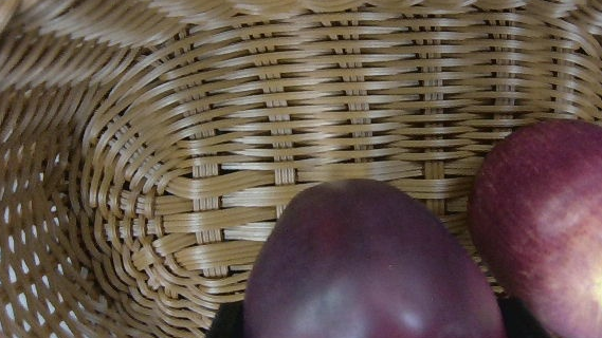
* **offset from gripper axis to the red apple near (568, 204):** right: 6.6 centimetres, then up: 3.7 centimetres
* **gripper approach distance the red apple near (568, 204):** 0.6 centimetres
